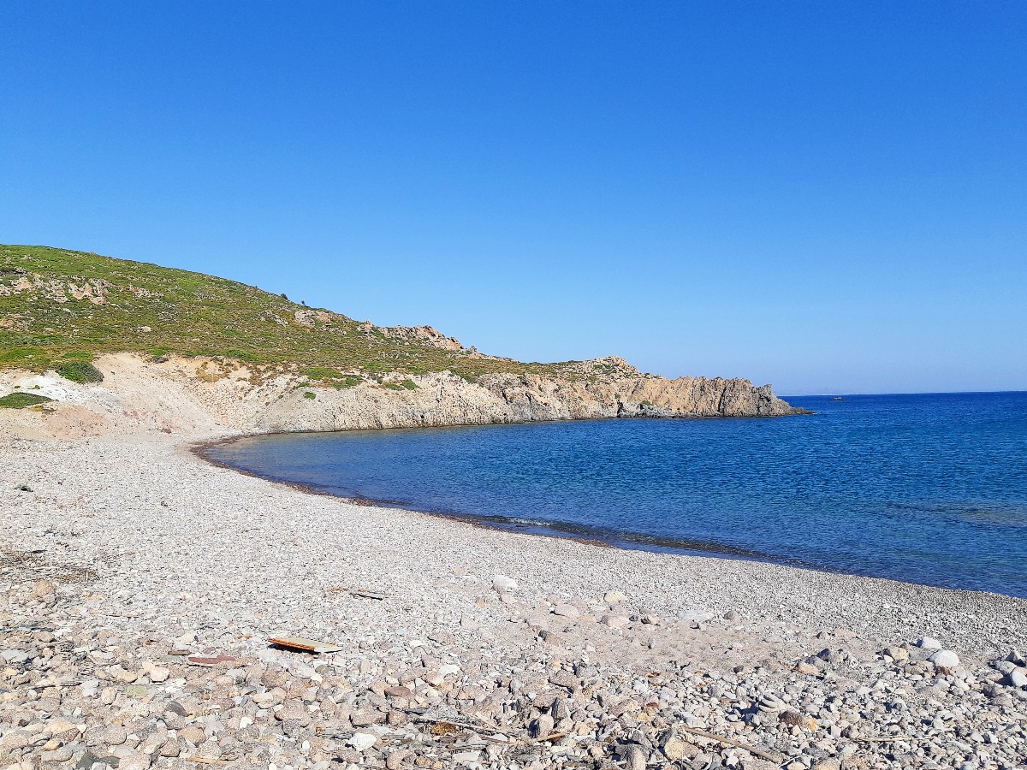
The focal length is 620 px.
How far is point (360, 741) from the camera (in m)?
7.016
